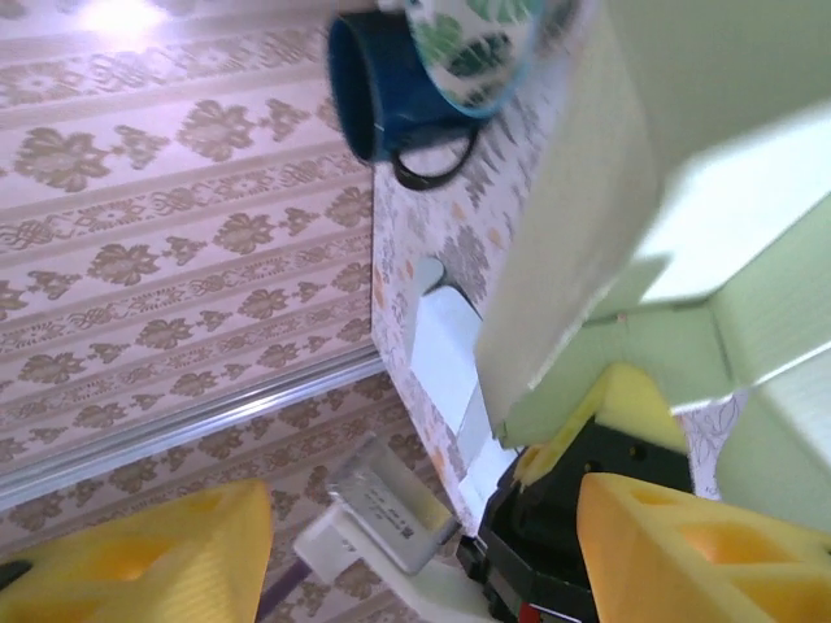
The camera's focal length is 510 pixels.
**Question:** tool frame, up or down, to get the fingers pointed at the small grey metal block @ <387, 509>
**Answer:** down

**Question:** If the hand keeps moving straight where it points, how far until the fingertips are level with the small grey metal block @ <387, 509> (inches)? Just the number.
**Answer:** 2

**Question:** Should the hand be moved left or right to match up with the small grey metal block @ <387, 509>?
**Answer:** left

